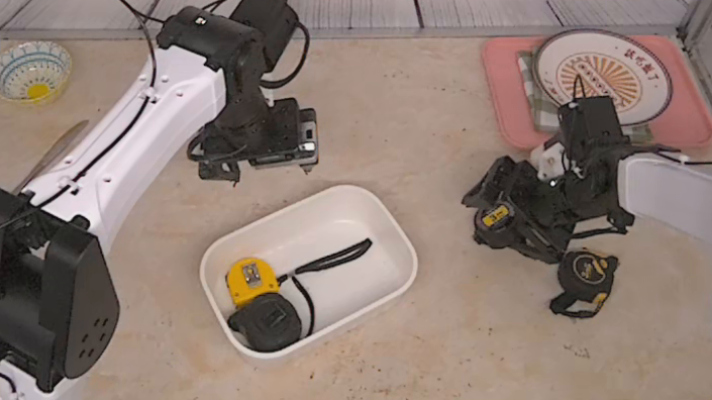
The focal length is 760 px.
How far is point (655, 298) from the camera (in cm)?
94.1
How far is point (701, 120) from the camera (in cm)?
111.3
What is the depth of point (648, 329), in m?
0.92
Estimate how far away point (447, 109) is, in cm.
114.3
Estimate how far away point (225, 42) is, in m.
0.63
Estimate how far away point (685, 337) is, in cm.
91.0
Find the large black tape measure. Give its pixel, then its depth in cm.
(273, 323), 87.7 cm
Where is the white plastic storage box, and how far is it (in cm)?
(342, 252), 97.8 cm
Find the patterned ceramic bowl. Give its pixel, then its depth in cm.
(21, 72), 116.3 cm
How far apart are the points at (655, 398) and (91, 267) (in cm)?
69.5
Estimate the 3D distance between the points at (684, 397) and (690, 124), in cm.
41.2
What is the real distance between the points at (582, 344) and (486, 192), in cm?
21.5
